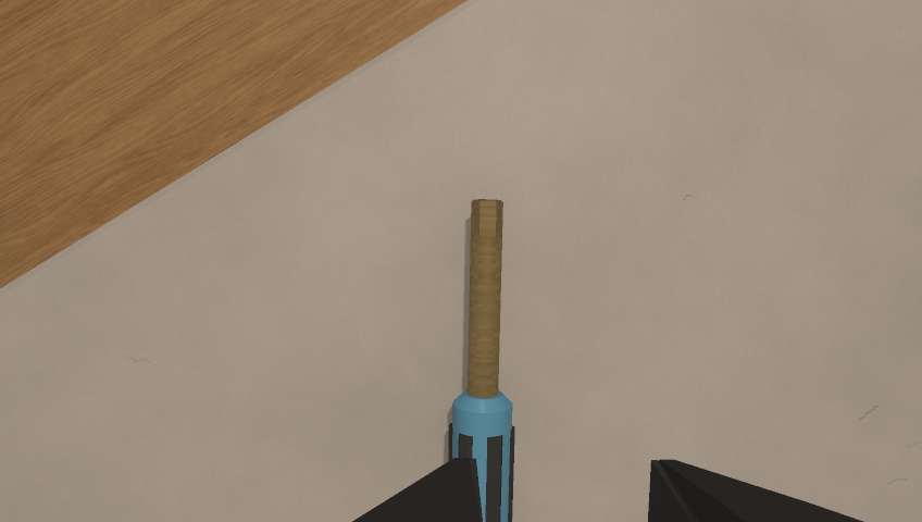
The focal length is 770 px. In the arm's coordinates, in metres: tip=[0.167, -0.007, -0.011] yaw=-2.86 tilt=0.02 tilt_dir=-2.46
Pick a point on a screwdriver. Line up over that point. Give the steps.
Screwdriver: pixel (482, 400)
Where the gripper would land: (515, 376)
Gap right in the picture ≈ -0.011 m
Gap up in the picture ≈ -0.003 m
Picture right, in the arm's axes = (cos(yaw), sin(yaw)) = (cos(-2.86), sin(-2.86)) = (-0.961, -0.278)
Picture up, in the arm's axes = (-sin(yaw), cos(yaw)) = (0.278, -0.961)
Move = gap right * picture right + gap up * picture up = -0.011 * (-0.961, -0.278) + (-0.003) * (0.278, -0.961) = (0.010, 0.006) m
Goal = tip + move = (0.167, -0.007) + (0.010, 0.006) = (0.177, -0.001) m
Length of the move = sqrt(0.010^2 + 0.006^2) = 0.012 m
Already lined up (within 0.02 m)? 0.012 < 0.02, so yes
